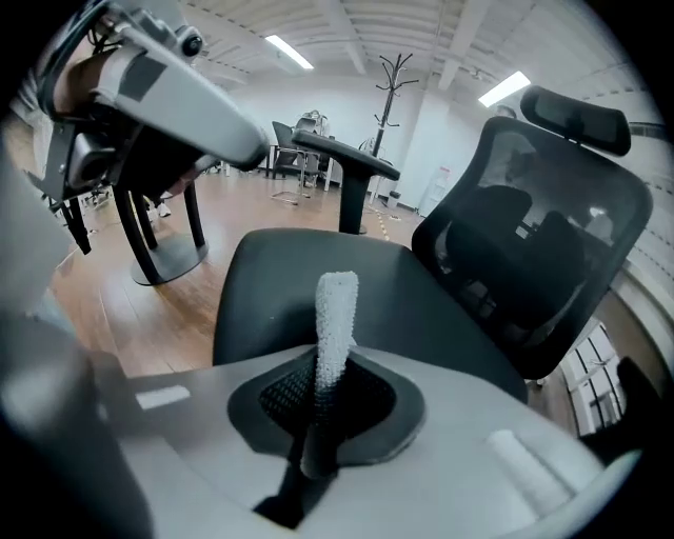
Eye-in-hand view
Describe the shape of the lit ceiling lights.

Long, narrow rectangles

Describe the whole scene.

A wide-angle view shows a bright indoor room with pale walls and a wood-look floor. A black office chair fills much of the middle and right, with robotic-looking equipment at the upper left. A coat stand and more furniture are in the background.

Identify the one closer to the camera: the spot at (244, 218) or the spot at (339, 302).

the spot at (339, 302)

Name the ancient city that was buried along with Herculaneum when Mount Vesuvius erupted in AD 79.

The city of Pompeii was buried in that eruption.

Is the point at (335, 315) or is the spot at (435, 177) the farther one from the camera?

the spot at (435, 177)

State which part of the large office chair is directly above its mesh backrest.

The headrest is directly above the mesh backrest.

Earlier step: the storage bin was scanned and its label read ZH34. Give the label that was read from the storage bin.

ZH34

